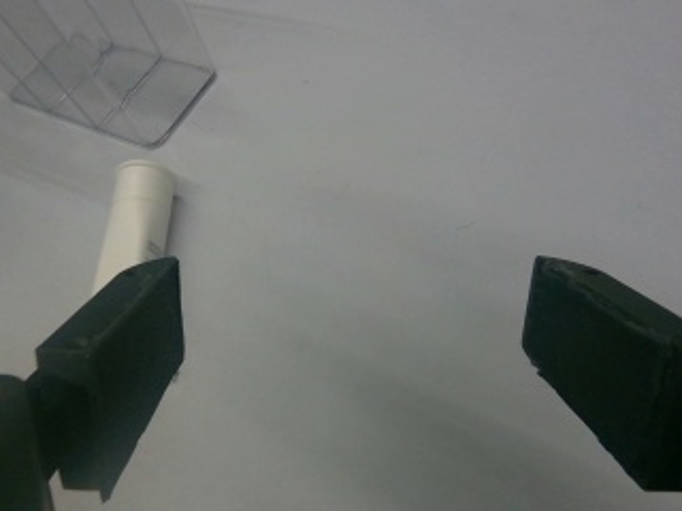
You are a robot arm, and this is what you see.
depth to the organizer at (88,71) (centimetres): 18.5
deeper object, the spot at (35,399) vs the cylinder at (135,220): cylinder at (135,220)
the spot at (160,250) range from camera (centimetres): 18.5
3D dist the cylinder at (135,220) to the organizer at (88,71) (centimetres): 6.7
point-to-point distance the spot at (631,435)–the spot at (420,126) (centimetres): 15.9
the spot at (512,90) depth value (centimetres): 20.8
estimated depth of the spot at (631,435) (centimetres): 7.2
camera depth of the spot at (7,328) (centimetres): 18.8
